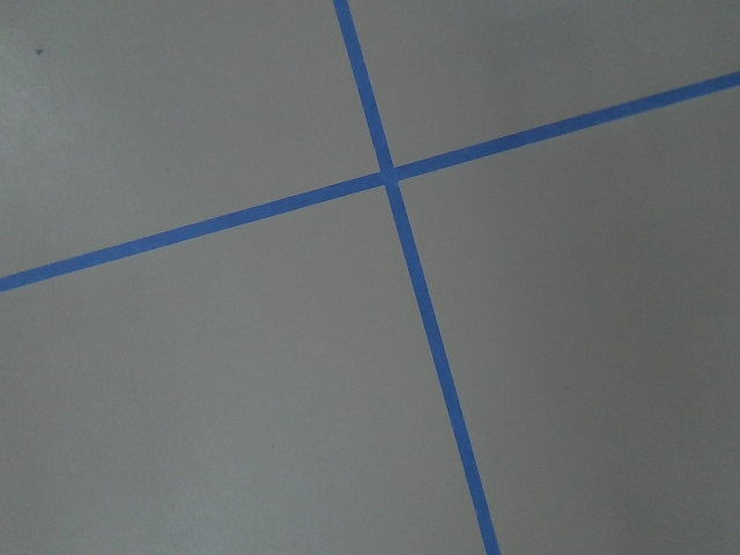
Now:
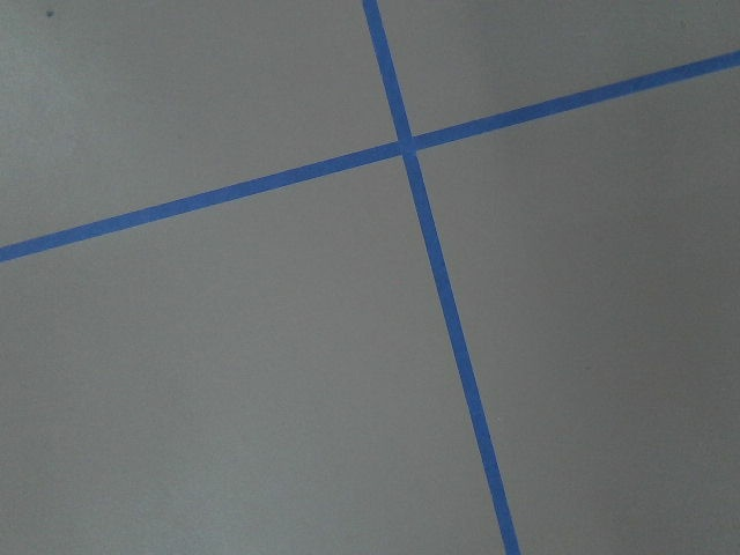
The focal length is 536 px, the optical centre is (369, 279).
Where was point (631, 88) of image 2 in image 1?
[604, 117]
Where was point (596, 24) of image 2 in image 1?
[569, 56]
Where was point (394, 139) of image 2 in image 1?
[377, 170]
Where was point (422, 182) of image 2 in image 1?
[404, 210]
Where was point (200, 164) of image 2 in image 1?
[189, 196]
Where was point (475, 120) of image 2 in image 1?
[455, 150]
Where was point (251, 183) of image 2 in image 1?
[239, 213]
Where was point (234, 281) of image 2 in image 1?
[224, 308]
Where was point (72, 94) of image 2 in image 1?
[63, 129]
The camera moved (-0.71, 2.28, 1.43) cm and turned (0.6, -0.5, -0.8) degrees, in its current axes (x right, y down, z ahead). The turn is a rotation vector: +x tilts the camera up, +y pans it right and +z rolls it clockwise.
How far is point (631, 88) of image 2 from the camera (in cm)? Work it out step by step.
Same point in image 1: (604, 117)
Lens distortion: small
Without the rotation = (604, 117) rotated by (-0.6, 0.5, 0.8) degrees = (611, 126)
Disparity in y = 126 - 88 = 38 px
Pixels from centre = 126 - 279 = -153 px
Depth = (focal length · move down - pixels from centre · move ahead) / disparity = (536 · 2.28 - (-153) · 1.43) / 38 = (1222.08 - (-218.79)) / 38 = 1440.87 / 38 = 37.9 cm
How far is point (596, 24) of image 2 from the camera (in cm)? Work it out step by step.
Same point in image 1: (569, 56)
Lens distortion: small
Without the rotation = (569, 56) rotated by (-0.6, 0.5, 0.8) degrees = (577, 65)
Disparity in y = 65 - 24 = 41 px
Pixels from centre = 65 - 279 = -214 px
Depth = (focal length · move down - pixels from centre · move ahead) / disparity = (536 · 2.28 - (-214) · 1.43) / 41 = (1222.08 - (-306.02)) / 41 = 1528.1 / 41 = 37.3 cm
